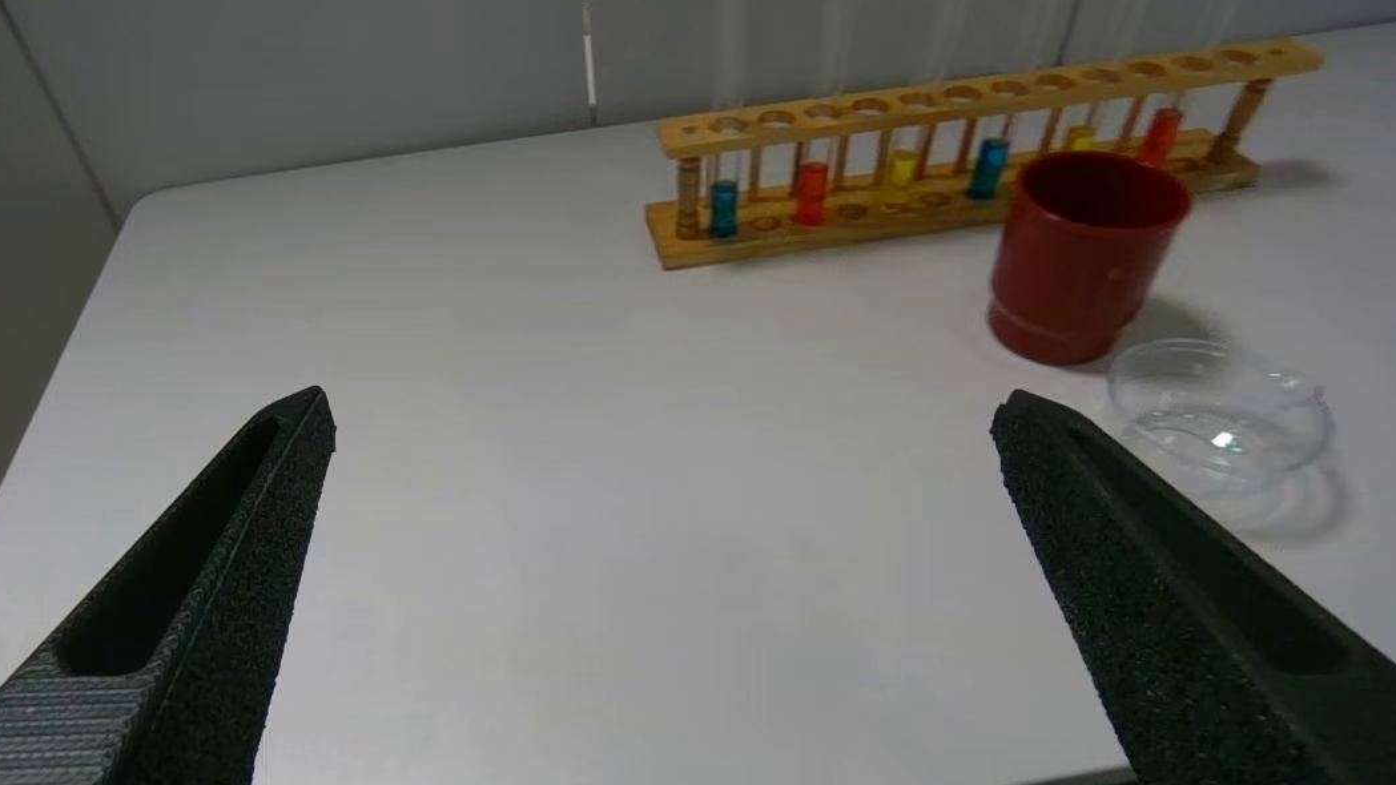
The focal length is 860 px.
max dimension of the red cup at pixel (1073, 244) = 11.4cm
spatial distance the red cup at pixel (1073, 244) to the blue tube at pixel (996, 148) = 16.6cm
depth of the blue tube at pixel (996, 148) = 55.5cm
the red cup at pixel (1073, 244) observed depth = 42.0cm
